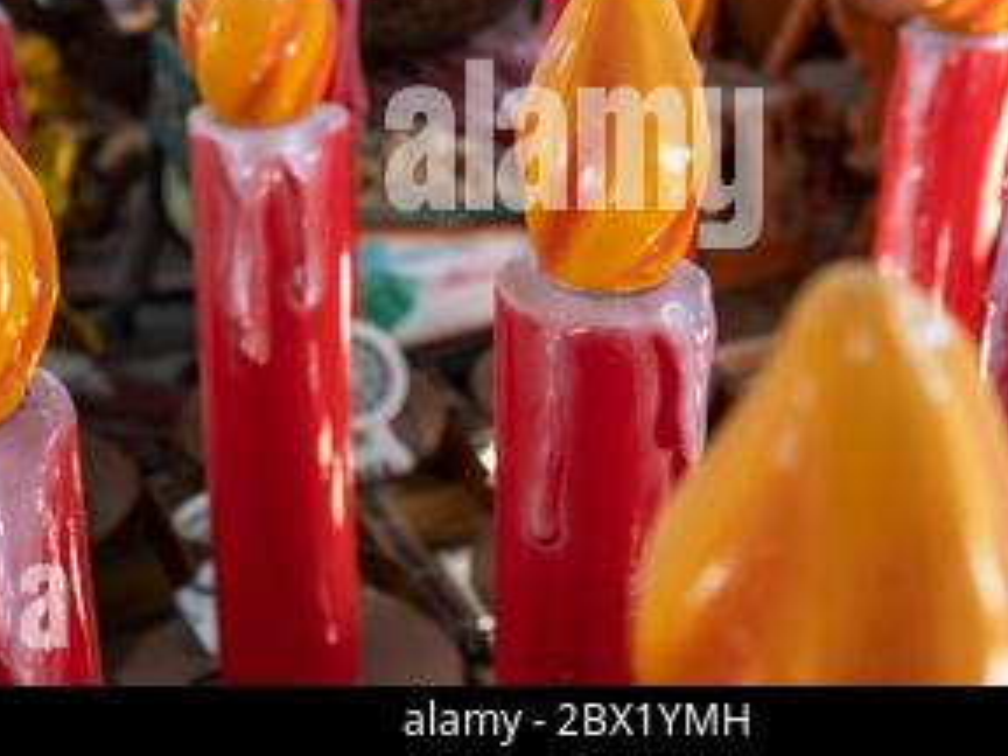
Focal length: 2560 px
* **proximity winner the decorative candle located at (x=271, y=292) vs the pink candle prop located at (x=589, y=460):** The pink candle prop.
